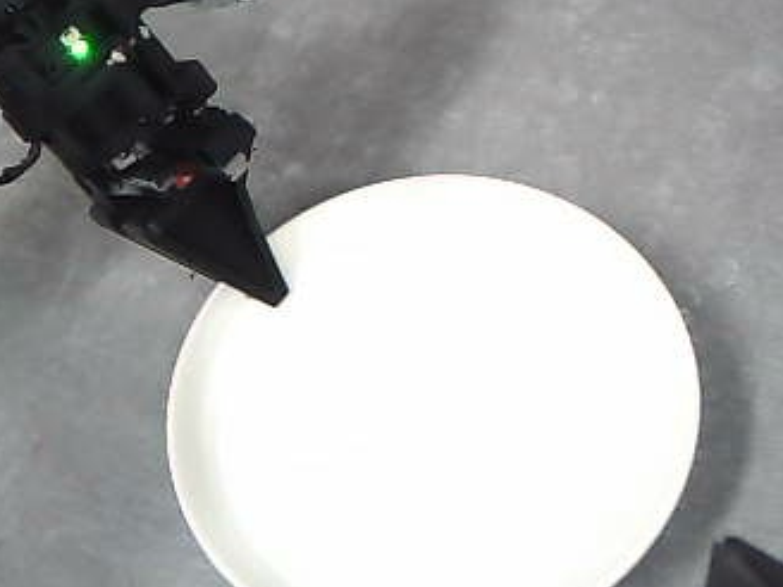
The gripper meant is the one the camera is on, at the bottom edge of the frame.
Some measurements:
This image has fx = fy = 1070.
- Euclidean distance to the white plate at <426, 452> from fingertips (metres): 0.321
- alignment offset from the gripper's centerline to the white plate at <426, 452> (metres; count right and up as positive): [0.047, -0.139]
